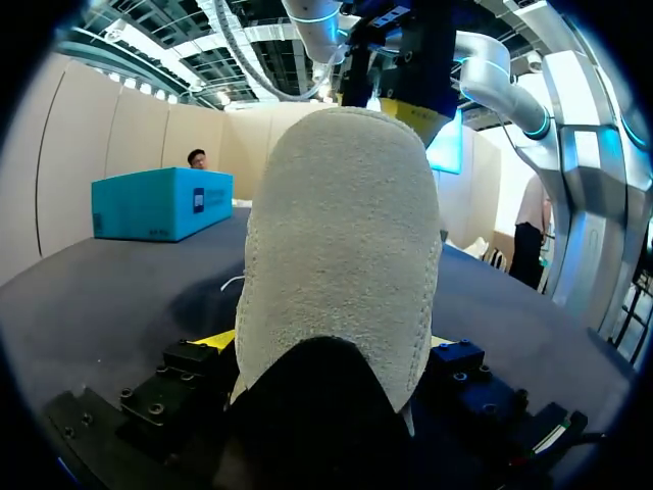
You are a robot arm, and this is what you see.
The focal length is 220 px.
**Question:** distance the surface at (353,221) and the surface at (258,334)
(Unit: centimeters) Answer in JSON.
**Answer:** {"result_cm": 4.5}

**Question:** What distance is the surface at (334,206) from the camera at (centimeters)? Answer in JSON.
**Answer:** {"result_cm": 6.2}

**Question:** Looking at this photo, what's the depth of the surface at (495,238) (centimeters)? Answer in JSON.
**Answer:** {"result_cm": 230.5}

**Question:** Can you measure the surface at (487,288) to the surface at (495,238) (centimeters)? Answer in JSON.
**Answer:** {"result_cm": 295.4}

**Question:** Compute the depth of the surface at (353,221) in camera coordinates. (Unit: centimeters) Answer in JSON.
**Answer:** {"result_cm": 6.1}

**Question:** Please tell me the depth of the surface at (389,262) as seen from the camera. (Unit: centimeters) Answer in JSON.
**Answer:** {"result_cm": 6.0}

